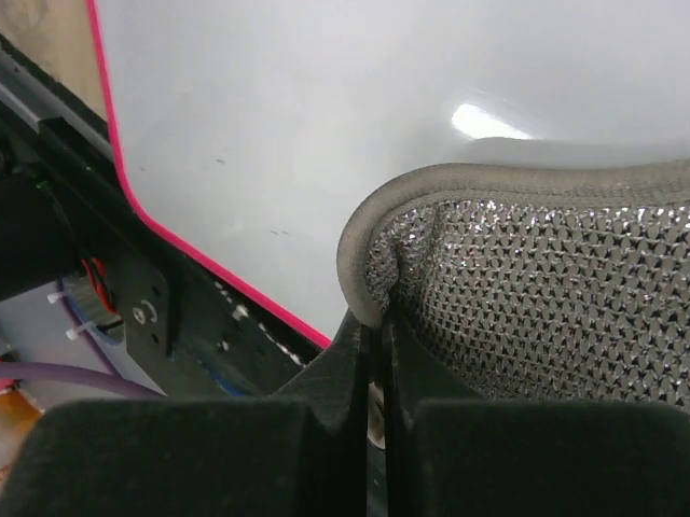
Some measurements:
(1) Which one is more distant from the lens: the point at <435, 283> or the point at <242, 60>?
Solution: the point at <242, 60>
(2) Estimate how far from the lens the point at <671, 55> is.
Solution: 8.2 cm
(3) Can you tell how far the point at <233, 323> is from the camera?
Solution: 22.7 cm
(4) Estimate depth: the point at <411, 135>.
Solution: 12.5 cm
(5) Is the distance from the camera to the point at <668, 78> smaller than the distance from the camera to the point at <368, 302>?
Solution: yes
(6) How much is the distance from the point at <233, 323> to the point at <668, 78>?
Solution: 19.5 cm
